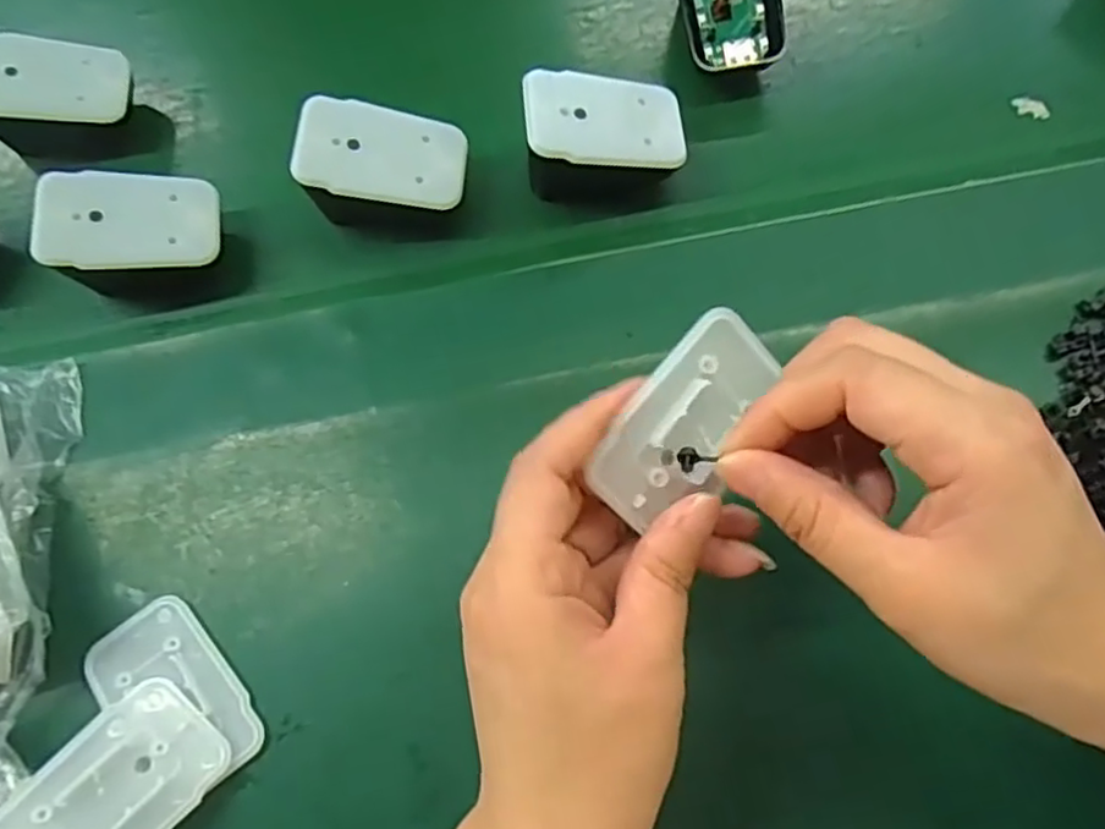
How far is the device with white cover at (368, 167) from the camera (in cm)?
33.2
